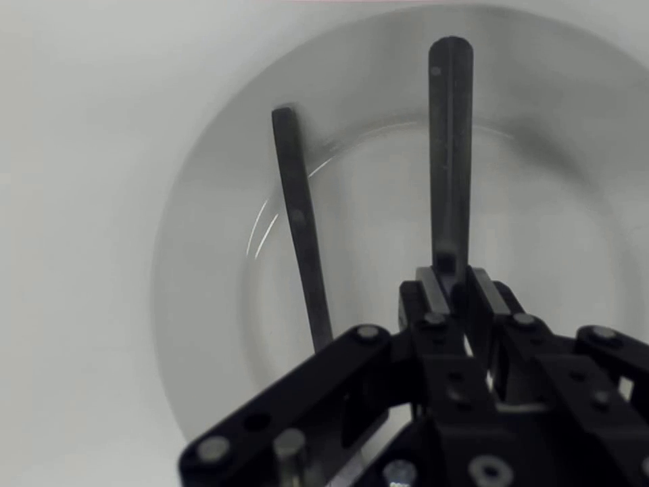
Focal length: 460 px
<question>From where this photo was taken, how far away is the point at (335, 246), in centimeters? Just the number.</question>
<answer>21.9</answer>
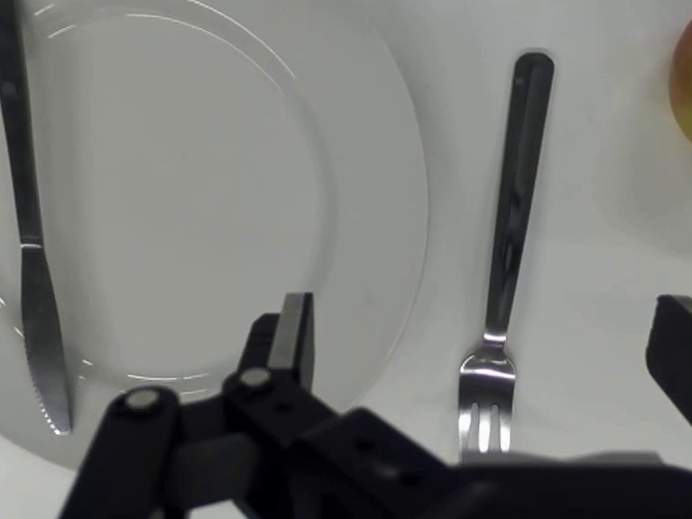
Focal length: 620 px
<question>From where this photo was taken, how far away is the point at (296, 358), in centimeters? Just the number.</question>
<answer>12.4</answer>
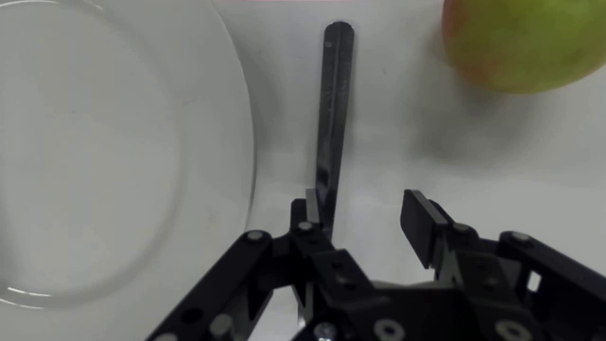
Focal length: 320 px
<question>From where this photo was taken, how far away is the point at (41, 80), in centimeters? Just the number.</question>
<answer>18.0</answer>
